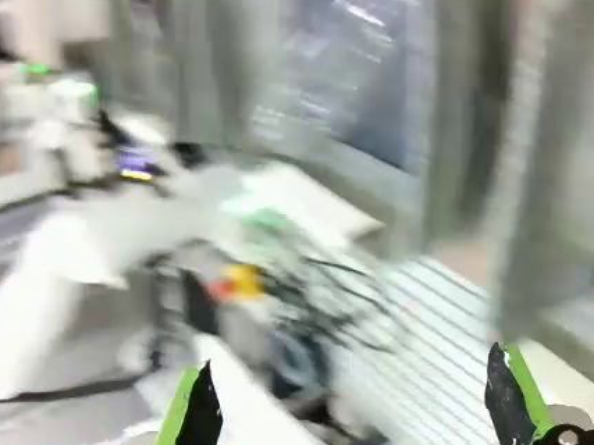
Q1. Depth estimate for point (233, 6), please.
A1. ~47.6 cm.

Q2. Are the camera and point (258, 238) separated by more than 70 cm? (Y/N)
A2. Y.

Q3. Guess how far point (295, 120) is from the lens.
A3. ~52.1 cm.

